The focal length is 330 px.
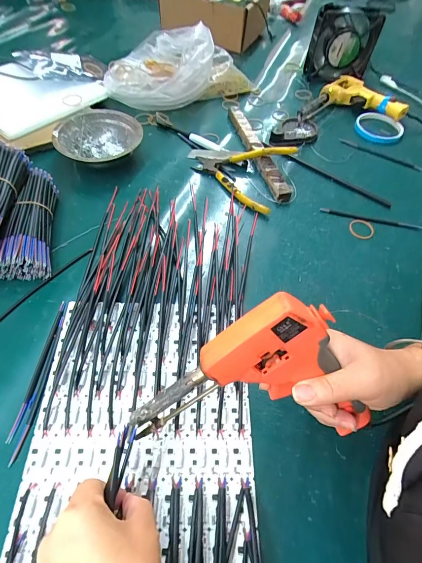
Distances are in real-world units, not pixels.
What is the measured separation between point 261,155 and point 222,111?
159mm

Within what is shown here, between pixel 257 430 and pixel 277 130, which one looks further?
pixel 277 130

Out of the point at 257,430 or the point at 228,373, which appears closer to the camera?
the point at 228,373

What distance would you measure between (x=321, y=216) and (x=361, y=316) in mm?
163

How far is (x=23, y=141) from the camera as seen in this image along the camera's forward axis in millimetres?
498

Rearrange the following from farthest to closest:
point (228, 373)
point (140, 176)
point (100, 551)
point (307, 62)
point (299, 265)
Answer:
point (307, 62)
point (140, 176)
point (299, 265)
point (228, 373)
point (100, 551)

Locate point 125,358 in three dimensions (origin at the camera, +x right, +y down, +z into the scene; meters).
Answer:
(-0.088, 0.080, 0.341)

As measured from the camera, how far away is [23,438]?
297mm

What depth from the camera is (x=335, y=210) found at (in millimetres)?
484

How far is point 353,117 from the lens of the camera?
0.629 metres

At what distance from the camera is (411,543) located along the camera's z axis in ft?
0.556

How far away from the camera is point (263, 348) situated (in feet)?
0.762

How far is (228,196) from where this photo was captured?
19.25 inches

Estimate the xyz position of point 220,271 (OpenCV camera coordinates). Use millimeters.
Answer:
(11, -12, 396)

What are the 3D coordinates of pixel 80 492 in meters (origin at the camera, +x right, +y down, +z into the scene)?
(-0.084, 0.137, 0.213)

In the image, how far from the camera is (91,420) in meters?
0.306

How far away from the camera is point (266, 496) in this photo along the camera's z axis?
0.284 meters

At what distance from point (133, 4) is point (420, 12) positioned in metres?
1.697

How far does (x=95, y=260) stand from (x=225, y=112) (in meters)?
0.387

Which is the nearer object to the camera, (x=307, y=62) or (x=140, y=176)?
(x=140, y=176)

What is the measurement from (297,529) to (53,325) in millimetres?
301

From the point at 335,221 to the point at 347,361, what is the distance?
27.4cm

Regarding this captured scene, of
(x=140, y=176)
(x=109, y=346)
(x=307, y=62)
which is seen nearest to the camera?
(x=109, y=346)
